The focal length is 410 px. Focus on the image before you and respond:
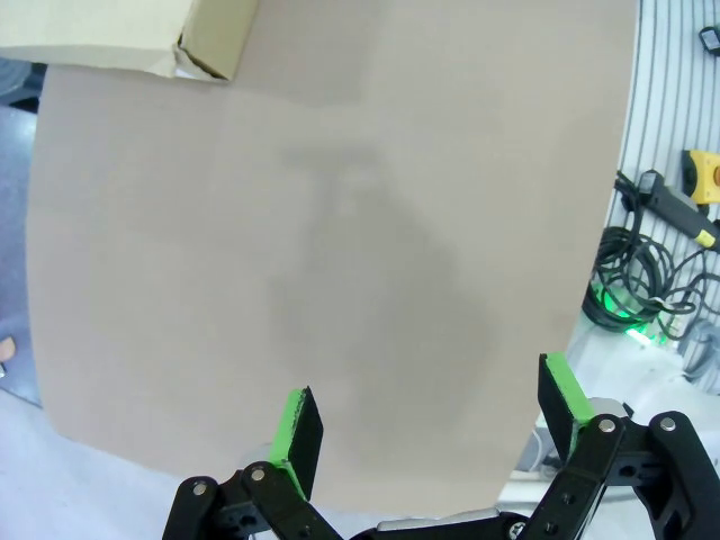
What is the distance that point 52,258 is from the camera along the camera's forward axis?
347 millimetres

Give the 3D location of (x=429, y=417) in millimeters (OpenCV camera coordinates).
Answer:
(70, 150, 413)

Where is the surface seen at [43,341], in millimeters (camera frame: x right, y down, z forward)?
(-377, 76, 372)

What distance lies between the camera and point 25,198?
3.920ft

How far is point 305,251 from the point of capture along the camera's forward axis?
35.9cm

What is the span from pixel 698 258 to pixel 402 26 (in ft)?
1.859

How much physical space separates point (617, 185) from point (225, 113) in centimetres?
50.0

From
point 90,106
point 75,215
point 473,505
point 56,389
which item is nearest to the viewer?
point 90,106

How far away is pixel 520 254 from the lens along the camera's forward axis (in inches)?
14.54

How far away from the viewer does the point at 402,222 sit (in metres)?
0.356

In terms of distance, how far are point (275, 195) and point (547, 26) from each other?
30.5 centimetres

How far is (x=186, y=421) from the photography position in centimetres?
40.2

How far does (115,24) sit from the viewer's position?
0.627 ft

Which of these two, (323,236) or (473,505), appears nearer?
(323,236)

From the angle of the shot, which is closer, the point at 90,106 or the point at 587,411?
the point at 587,411

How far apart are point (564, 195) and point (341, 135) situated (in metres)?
0.217

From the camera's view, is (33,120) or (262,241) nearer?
(262,241)

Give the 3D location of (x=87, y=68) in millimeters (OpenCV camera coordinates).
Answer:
(-273, -206, 299)

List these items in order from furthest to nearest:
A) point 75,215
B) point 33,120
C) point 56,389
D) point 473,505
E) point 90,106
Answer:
point 33,120
point 473,505
point 56,389
point 75,215
point 90,106

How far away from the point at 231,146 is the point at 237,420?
0.276m

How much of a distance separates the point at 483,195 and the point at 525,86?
4.43 inches

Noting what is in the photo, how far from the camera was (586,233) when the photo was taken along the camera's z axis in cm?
36.7

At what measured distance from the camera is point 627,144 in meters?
0.475
